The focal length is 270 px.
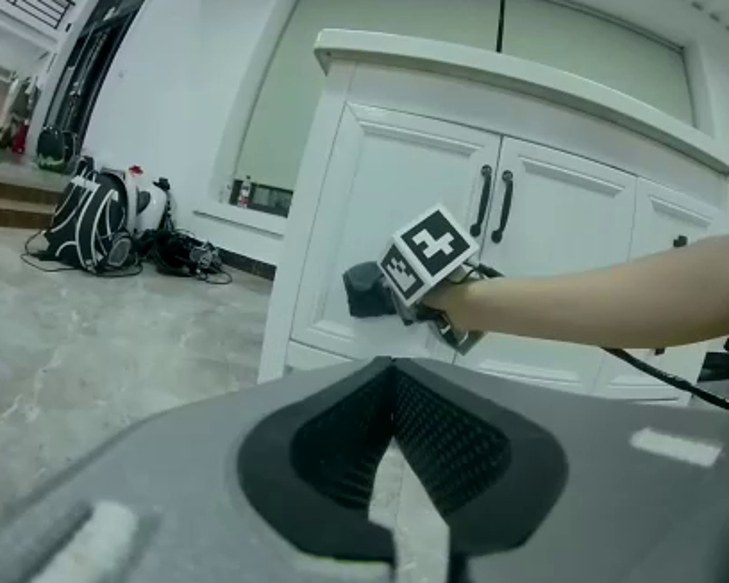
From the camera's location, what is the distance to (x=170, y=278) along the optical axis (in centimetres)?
113.2

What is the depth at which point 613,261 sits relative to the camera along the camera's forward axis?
14.46 inches

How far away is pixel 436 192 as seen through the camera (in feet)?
1.318

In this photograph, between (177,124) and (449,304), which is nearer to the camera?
(449,304)

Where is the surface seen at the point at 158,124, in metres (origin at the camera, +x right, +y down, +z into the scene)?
(-1.690, -1.221, 1.587)

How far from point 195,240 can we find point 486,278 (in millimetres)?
1776

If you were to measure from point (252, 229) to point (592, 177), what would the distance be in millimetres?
1648

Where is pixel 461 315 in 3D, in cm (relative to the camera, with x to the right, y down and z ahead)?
(10.3, 2.8, 27.9)

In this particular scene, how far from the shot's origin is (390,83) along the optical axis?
0.373m

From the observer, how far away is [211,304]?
1.015 metres

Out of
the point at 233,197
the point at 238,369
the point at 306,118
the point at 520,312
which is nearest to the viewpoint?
the point at 520,312

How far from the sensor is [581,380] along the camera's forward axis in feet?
1.368

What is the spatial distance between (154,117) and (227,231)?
1.290 m

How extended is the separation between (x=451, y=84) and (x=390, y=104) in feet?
0.378

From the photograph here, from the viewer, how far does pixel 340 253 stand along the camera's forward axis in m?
0.444

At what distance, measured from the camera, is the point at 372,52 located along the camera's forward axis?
34.3 centimetres

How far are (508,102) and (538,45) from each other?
68.04 inches

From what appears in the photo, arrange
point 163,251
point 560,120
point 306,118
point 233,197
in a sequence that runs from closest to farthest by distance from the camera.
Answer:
1. point 560,120
2. point 163,251
3. point 306,118
4. point 233,197

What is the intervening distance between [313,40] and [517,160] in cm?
200.5

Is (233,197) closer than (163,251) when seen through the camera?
No

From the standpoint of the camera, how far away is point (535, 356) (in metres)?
0.425

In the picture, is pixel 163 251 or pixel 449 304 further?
pixel 163 251

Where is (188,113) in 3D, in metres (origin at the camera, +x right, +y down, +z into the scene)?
(-1.344, -1.231, 1.516)
